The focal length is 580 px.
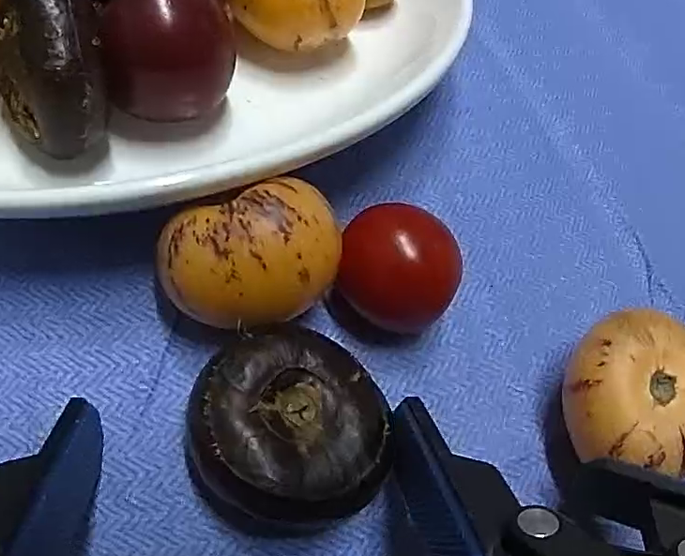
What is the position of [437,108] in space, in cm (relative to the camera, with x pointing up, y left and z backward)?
(5.9, -3.5, -19.5)

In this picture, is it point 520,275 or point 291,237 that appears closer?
point 291,237

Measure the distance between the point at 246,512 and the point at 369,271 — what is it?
0.058 m

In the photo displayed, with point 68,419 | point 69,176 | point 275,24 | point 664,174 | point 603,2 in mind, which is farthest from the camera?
point 603,2

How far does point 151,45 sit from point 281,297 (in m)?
0.071

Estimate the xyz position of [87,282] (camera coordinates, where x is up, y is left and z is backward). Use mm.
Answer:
(-1, 63, -135)

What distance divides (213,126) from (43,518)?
4.56 inches

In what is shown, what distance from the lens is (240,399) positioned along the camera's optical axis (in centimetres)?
10.8

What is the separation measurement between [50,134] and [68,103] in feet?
0.037

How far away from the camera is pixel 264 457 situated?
10.3 cm

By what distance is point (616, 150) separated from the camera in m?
0.208

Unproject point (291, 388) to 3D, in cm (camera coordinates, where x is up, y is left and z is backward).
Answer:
(-2.2, 1.0, -11.2)

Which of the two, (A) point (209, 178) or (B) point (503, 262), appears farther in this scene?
(B) point (503, 262)

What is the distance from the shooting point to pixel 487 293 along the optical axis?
0.160 meters

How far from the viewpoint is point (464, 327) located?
153 millimetres

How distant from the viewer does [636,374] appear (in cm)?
12.4

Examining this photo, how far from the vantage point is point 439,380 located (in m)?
0.144

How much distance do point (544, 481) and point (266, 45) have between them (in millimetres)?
154

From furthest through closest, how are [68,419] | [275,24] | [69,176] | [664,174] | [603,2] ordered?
[603,2]
[664,174]
[275,24]
[69,176]
[68,419]

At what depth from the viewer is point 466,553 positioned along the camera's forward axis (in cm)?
7.9

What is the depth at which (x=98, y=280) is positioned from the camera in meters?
0.135

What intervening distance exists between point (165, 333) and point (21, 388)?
1.48 inches
